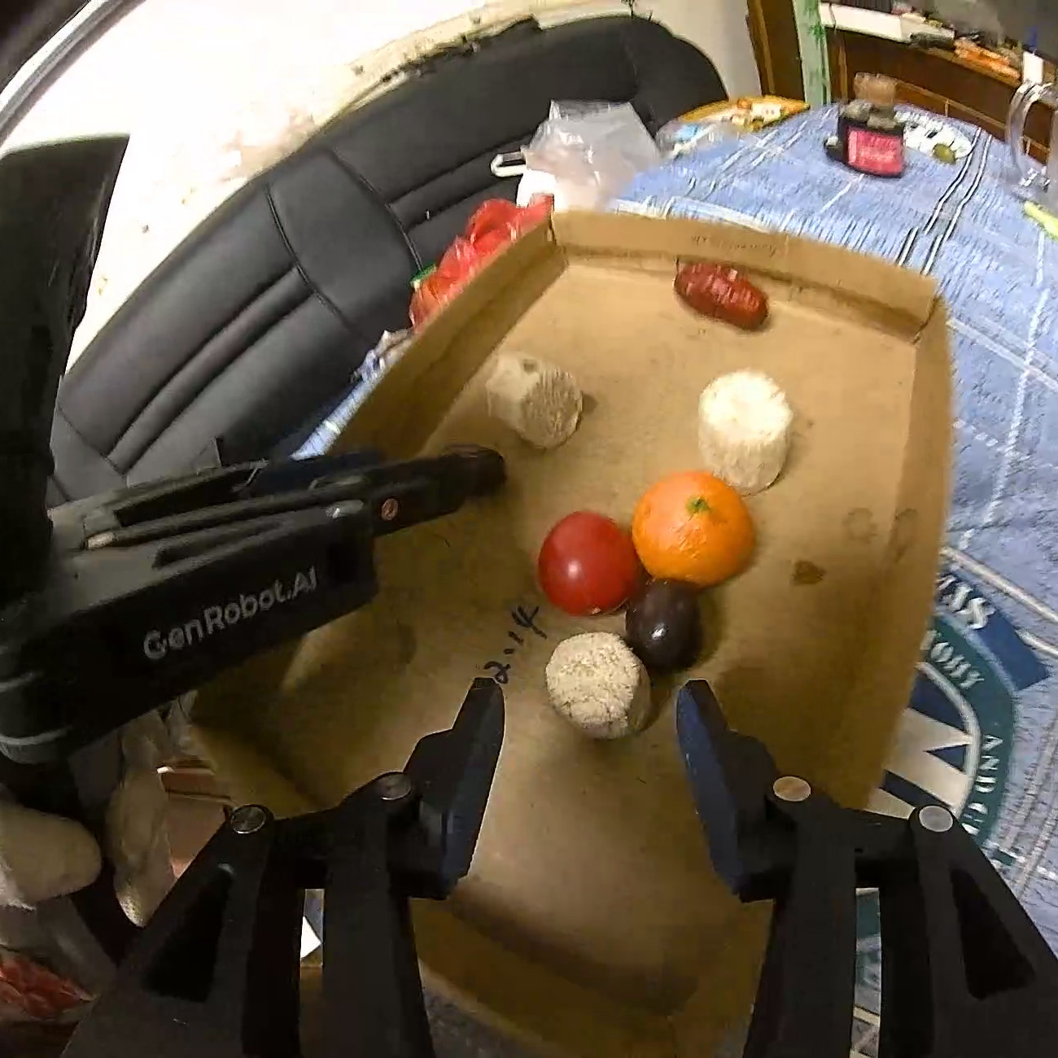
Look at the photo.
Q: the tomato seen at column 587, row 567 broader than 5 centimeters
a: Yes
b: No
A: b
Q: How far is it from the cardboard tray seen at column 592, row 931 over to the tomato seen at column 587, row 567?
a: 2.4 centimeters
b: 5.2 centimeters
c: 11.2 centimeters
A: c
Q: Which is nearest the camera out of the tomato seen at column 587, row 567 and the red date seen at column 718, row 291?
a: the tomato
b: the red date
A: a
